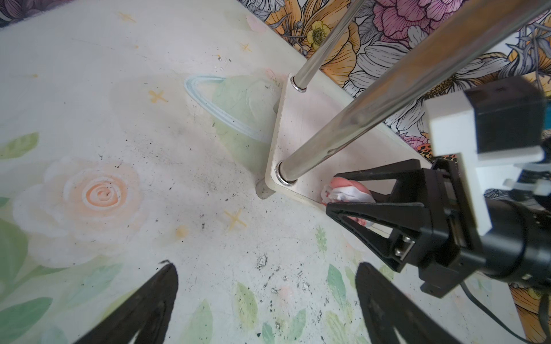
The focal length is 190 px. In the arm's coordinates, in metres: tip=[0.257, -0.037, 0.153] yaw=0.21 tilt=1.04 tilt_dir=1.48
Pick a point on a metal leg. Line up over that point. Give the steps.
Metal leg: at (485, 20)
Spot straight below the gripper: (203, 278)
Offset right in the image: about 0.059 m
Offset up in the image: about 0.094 m
Image right, in the arm's axes = (cos(yaw), sin(yaw)) = (cos(0.21), sin(0.21)) = (0.978, 0.208)
Image up, in the arm's axes = (-sin(yaw), cos(yaw)) = (-0.208, 0.978)
Move = offset right * image right + offset up * image up = 0.059 * (0.978, 0.208) + 0.094 * (-0.208, 0.978) = (0.038, 0.104) m
Goal = tip + move = (0.257, -0.037) + (0.038, 0.104) = (0.295, 0.067) m
Length of the move = sqrt(0.038^2 + 0.104^2) = 0.111 m
Lined up before moving (within 0.02 m)? 0.111 >= 0.02, so no
